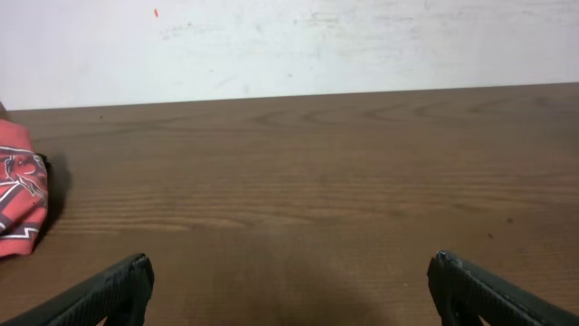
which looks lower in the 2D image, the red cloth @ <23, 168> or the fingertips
The fingertips

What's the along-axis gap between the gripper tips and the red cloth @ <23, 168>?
Approximately 8.6in

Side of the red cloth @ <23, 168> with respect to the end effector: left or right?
Left

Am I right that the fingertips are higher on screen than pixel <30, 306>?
Yes

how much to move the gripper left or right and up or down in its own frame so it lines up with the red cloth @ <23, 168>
Left by 11.8in / down by 3.0in

